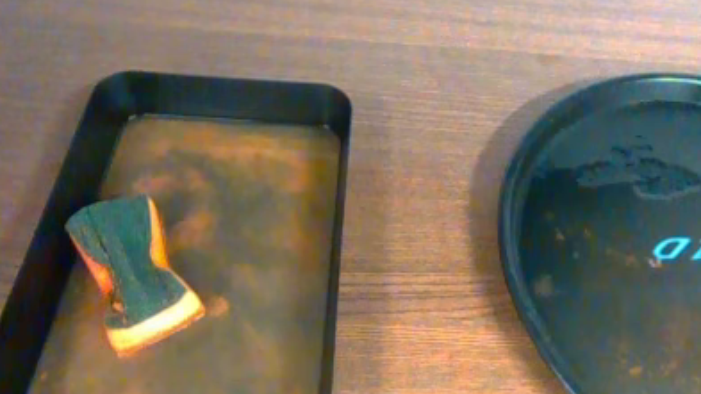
Q1. Camera-to-pixel <346, 72> range?
A1. 51.7 cm.

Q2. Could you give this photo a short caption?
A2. Sponge in a baking pan

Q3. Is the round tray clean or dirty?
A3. Dirty, with bits and smears on it

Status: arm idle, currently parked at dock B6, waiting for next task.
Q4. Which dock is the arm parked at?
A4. The arm is parked at dock B6.

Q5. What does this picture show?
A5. A dark rectangular pan with a green and yellow-orange sponge in it sits on a wooden surface beside a round dark tray that is partly out of view.

Q6. How far off is pixel <161, 214> from the sponge at <132, 275>?
A6. 7.2 cm.

